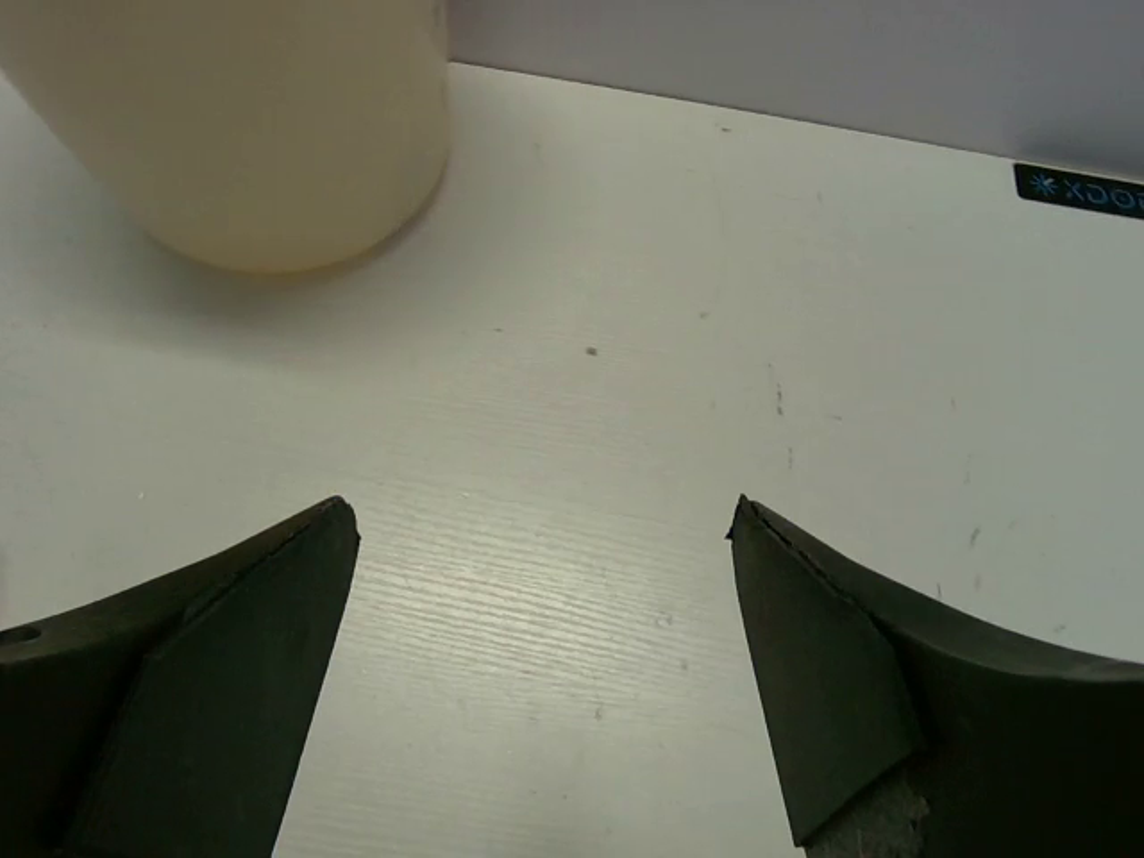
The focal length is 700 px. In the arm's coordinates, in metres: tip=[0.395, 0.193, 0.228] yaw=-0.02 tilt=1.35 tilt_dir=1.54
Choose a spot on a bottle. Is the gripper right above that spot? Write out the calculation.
Bottle: pixel (269, 134)
Going straight down, the gripper lands at: (541, 666)
Error right in the picture ≈ -0.128 m
Error up in the picture ≈ 0.208 m
Picture right, in the arm's axes = (cos(yaw), sin(yaw)) = (cos(-0.02), sin(-0.02)) = (1.000, -0.020)
Picture up, in the arm's axes = (-sin(yaw), cos(yaw)) = (0.020, 1.000)
Move = error right * picture right + error up * picture up = -0.128 * (1.000, -0.020) + 0.208 * (0.020, 1.000) = (-0.124, 0.211) m
New position = tip + move = (0.395, 0.193) + (-0.124, 0.211) = (0.271, 0.404) m
Length of the move = sqrt((-0.124)^2 + 0.211^2) = 0.245 m
Lined up (within 0.02 m)? 0.245 >= 0.02, so no
